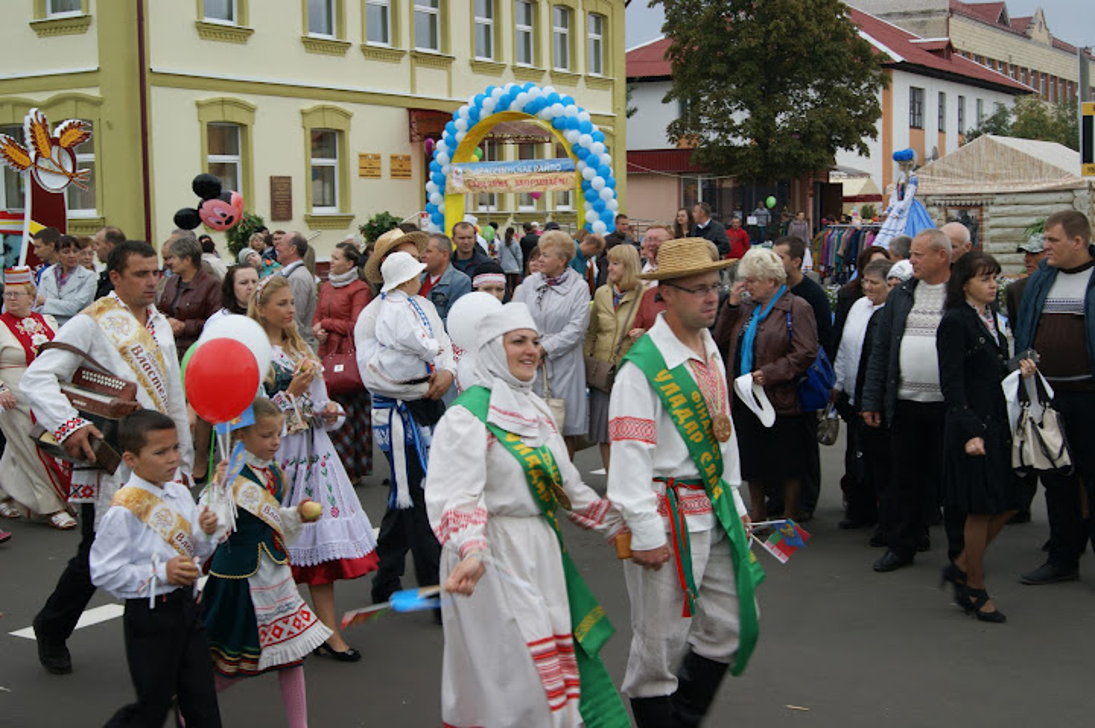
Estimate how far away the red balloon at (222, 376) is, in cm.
469.5
